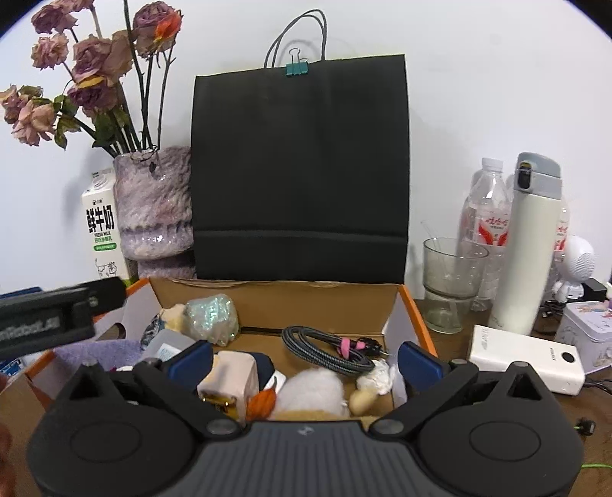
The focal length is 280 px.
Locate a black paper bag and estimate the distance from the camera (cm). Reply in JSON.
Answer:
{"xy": [302, 172], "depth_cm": 29.5}

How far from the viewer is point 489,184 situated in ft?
1.08

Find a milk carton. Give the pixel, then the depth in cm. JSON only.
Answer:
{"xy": [104, 229], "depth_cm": 36.8}

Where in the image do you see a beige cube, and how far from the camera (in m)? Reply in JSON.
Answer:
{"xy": [229, 375], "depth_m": 0.181}

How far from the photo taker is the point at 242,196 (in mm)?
313

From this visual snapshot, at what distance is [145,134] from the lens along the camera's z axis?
285 millimetres

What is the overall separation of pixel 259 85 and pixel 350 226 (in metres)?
0.20

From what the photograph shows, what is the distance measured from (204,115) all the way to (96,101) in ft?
0.46

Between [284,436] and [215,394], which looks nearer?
[284,436]

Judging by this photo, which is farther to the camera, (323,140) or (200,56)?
(200,56)

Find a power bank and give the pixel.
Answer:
[527,356]

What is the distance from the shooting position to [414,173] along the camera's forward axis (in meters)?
0.37

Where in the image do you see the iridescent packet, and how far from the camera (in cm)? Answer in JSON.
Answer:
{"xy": [212, 314], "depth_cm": 29.5}

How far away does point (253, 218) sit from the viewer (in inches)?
12.59

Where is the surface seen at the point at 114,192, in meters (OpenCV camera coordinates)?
(-0.296, -0.127, 0.352)

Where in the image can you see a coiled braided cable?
(326,347)

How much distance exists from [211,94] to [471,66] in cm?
37.7

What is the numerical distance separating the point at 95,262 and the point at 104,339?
214 mm

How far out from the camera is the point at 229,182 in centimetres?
30.9

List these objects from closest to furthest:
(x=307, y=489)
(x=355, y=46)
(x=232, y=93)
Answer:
(x=307, y=489)
(x=232, y=93)
(x=355, y=46)

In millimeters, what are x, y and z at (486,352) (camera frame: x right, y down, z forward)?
(186, 80, 245)

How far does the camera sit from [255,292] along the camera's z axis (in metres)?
0.33

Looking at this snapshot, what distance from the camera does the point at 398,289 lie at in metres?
0.30
